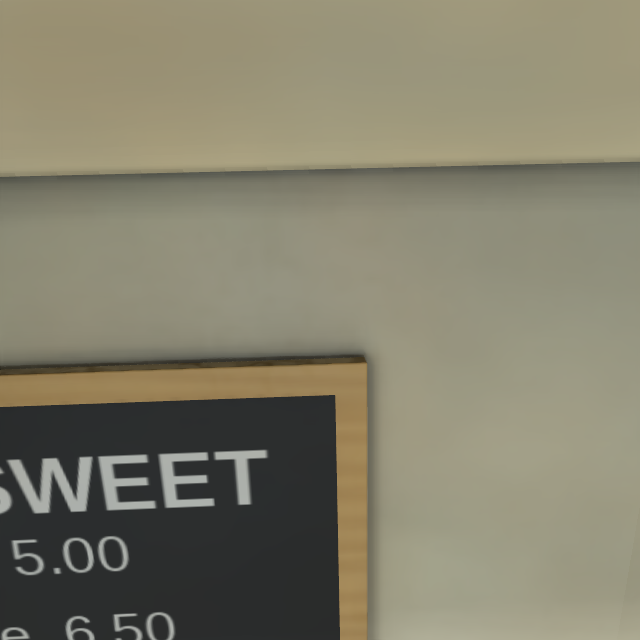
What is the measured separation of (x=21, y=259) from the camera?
0.346 meters

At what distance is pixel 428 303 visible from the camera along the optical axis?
0.364 metres

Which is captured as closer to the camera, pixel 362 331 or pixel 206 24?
pixel 206 24

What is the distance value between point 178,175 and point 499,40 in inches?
11.13

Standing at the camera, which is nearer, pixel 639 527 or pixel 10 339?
pixel 10 339

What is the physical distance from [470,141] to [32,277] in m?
0.376

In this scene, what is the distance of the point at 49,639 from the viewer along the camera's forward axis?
0.408 metres

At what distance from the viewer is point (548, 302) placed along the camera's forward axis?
0.367 meters

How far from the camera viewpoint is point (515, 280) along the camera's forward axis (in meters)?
0.362

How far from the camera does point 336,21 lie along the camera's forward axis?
104 mm

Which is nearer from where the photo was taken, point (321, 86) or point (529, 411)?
point (321, 86)

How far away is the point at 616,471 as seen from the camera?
408mm

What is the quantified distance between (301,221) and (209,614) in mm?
413

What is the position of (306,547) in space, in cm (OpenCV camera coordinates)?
(-1.4, 23.0, 39.3)

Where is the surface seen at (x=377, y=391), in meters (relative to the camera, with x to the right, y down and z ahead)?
(0.057, 0.070, 0.382)

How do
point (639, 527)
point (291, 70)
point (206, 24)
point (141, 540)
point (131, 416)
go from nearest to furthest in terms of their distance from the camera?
point (206, 24) → point (291, 70) → point (131, 416) → point (141, 540) → point (639, 527)

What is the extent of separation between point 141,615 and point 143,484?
0.507 ft

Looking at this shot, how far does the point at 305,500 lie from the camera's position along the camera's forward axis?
1.250 feet

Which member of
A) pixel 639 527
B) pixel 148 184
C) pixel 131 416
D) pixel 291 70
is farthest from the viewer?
pixel 639 527

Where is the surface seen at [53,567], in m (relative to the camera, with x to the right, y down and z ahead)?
(-0.267, 0.248, 0.390)

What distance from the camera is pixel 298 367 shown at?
35.2cm

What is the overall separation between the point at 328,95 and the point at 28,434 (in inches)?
15.40

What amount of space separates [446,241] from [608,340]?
0.624ft
